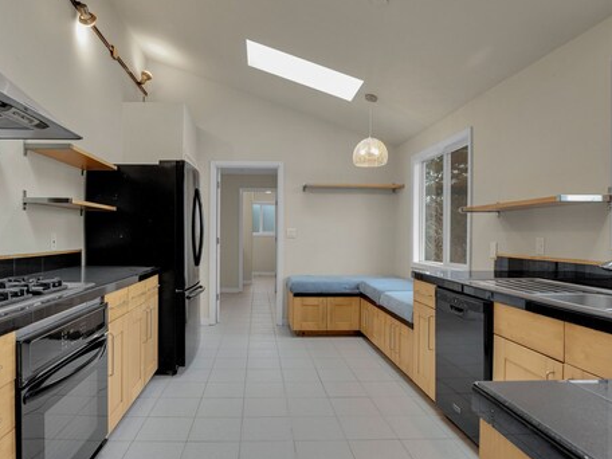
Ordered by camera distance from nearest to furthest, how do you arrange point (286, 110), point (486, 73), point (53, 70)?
point (53, 70) < point (486, 73) < point (286, 110)

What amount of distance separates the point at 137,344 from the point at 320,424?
1.34 metres

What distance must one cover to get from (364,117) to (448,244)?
5.91ft

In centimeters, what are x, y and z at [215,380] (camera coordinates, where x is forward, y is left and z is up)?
(322, 76, -125)

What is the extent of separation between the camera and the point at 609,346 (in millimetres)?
1521

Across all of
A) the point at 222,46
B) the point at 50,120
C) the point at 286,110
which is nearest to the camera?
the point at 50,120

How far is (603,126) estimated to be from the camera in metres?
2.36

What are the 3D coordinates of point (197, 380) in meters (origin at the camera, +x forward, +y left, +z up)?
(3.20, 0.90, -1.25)

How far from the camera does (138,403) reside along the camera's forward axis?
8.97ft

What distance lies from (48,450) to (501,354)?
212 centimetres

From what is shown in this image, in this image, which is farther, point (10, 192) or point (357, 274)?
point (357, 274)

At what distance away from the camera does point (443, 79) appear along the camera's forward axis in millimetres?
3506

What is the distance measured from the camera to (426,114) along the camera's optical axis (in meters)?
4.31

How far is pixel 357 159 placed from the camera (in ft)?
12.5

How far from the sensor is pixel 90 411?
6.10 ft

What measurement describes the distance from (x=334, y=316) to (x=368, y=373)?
123cm

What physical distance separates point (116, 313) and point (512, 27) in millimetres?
3009

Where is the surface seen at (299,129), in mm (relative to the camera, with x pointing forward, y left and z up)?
(5335, 100, 1329)

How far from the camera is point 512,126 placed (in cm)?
315

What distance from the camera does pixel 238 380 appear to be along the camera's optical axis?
10.6ft

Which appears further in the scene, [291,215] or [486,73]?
[291,215]

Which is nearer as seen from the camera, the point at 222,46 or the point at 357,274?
the point at 222,46

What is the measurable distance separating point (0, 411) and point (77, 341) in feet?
1.60
